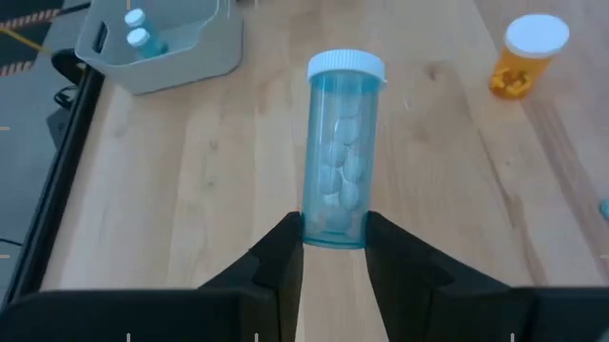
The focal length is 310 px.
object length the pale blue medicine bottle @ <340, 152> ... 6 cm
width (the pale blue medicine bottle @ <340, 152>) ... 2 cm
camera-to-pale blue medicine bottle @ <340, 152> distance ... 10 cm
